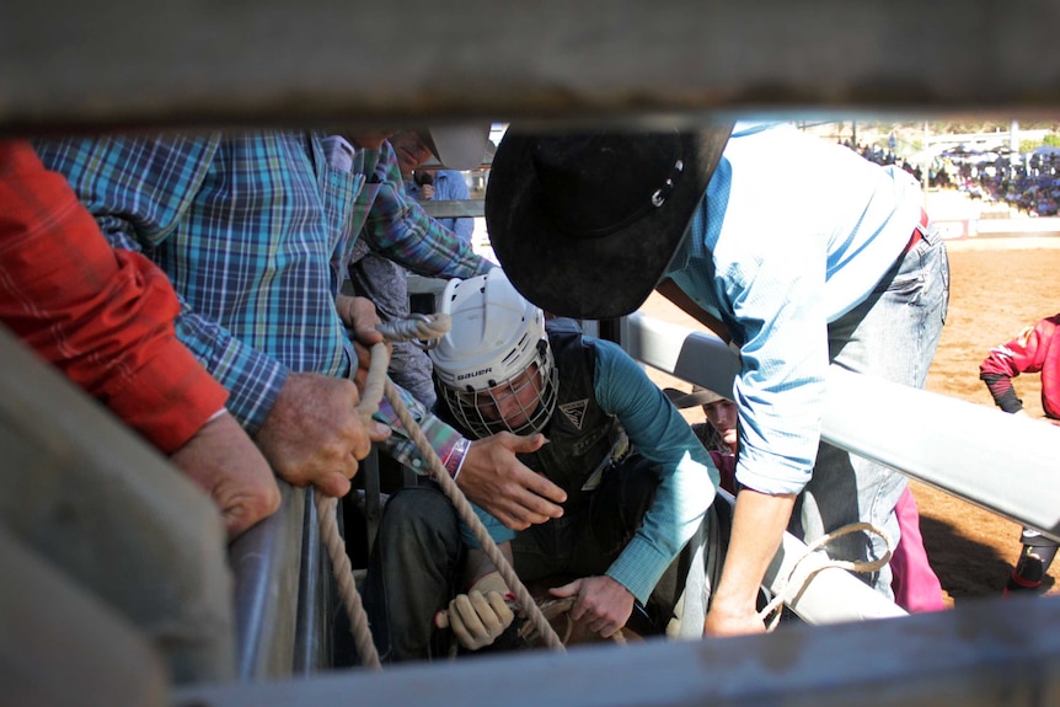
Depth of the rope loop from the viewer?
around 6.5 ft
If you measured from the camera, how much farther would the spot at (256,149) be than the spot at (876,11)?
around 2.4 ft
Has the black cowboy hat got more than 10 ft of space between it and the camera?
no
